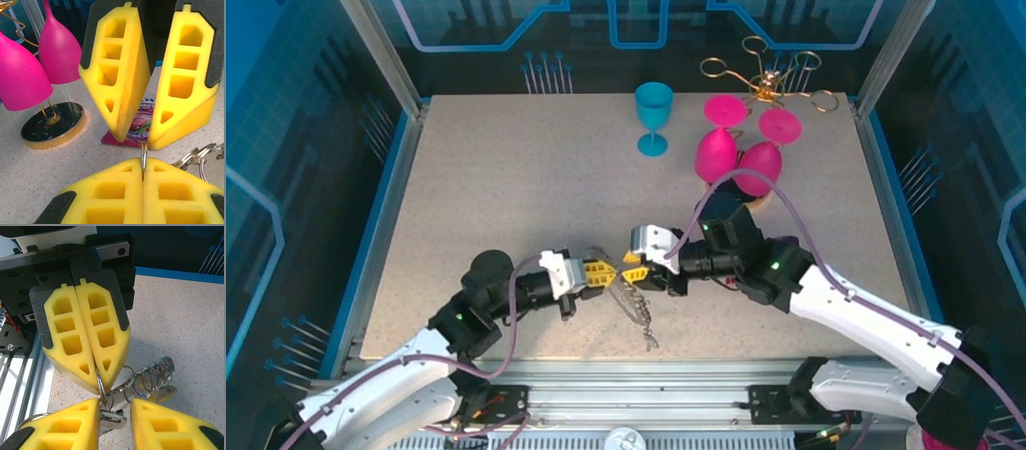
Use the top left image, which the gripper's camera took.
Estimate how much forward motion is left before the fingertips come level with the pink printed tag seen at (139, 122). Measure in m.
0.294
